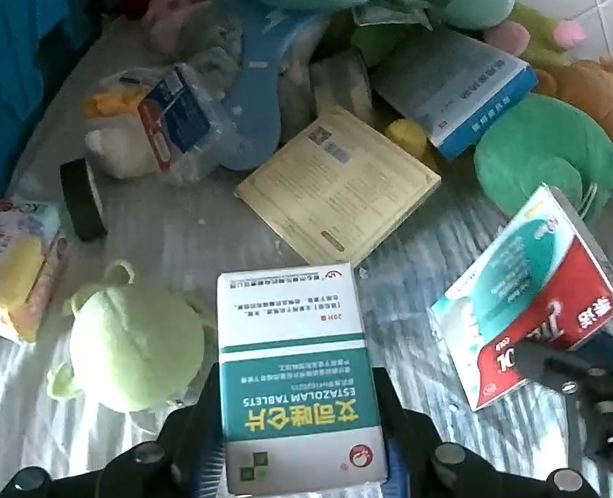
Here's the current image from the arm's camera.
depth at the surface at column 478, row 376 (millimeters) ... 194
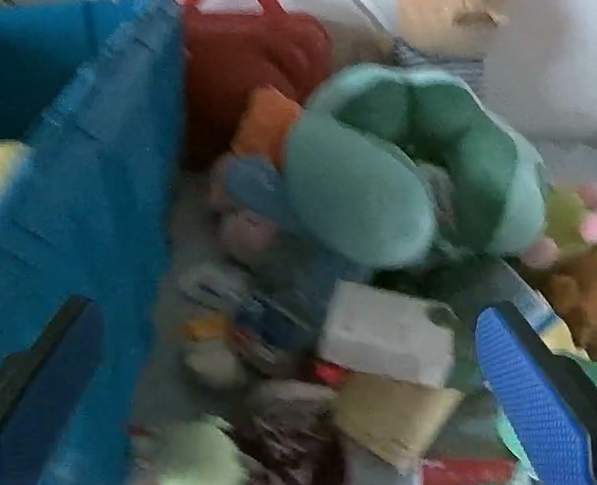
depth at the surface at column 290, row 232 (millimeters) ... 500
